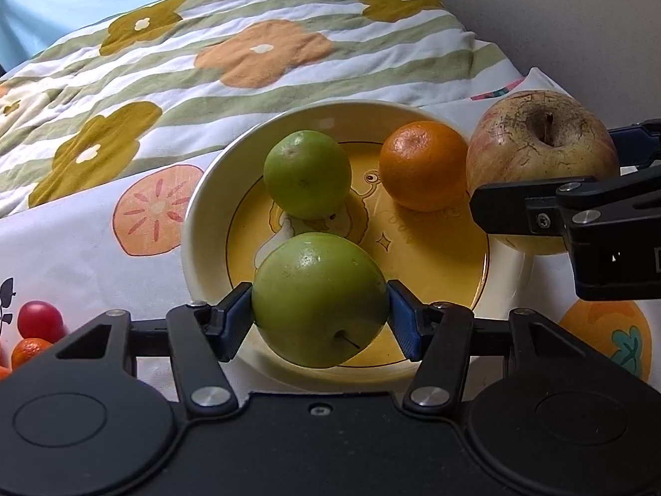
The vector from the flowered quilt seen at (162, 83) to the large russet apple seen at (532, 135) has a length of 0.726 meters.
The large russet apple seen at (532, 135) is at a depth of 0.125 meters.
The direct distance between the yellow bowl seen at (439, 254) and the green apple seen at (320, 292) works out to 0.117 meters.
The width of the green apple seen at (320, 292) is 0.048 meters.
